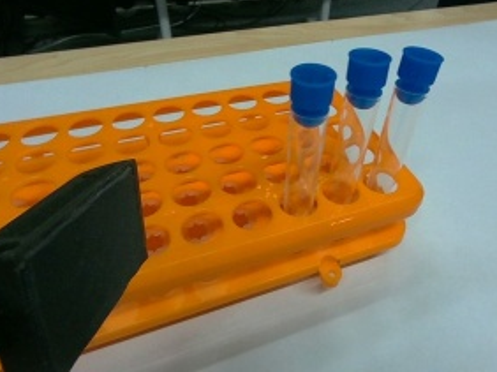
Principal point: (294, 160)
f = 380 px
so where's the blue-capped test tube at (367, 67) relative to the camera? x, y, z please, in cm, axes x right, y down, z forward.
[2.6, -3.4, 13.9]

